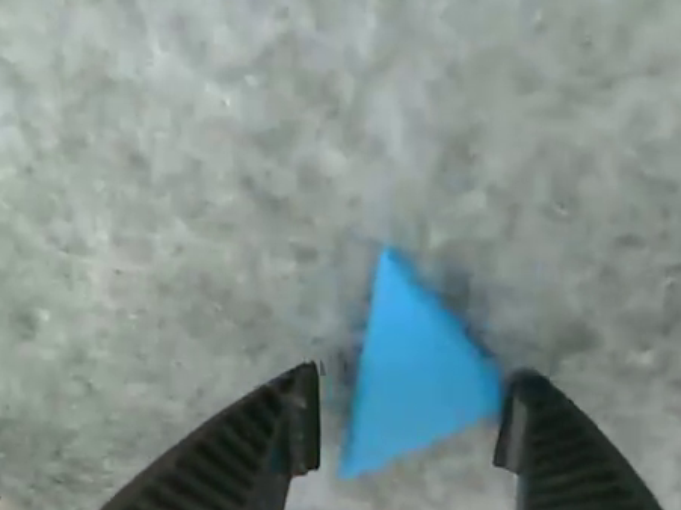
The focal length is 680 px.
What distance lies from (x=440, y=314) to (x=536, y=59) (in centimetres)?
4.6

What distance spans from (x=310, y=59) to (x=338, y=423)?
7.4 centimetres

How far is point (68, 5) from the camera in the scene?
0.112 metres

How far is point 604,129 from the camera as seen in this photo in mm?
108

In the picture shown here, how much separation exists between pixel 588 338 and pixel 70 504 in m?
0.127

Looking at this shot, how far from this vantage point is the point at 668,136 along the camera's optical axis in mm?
107

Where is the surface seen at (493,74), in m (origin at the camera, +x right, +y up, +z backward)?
(0.024, 0.028, -0.107)

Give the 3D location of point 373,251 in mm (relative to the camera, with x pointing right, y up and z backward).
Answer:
(6, 1, -123)

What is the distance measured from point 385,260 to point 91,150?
56mm

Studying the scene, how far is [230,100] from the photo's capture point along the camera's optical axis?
0.378 ft

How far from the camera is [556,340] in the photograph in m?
0.126

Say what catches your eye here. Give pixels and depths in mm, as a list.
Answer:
- blue triangle (411, 362): 126 mm

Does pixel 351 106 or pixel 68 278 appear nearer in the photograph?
pixel 351 106

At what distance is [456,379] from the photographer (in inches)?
5.00

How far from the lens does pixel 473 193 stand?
0.381ft

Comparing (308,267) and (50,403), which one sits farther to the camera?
(50,403)

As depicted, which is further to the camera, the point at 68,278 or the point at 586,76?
the point at 68,278

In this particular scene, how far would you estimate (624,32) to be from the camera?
101mm
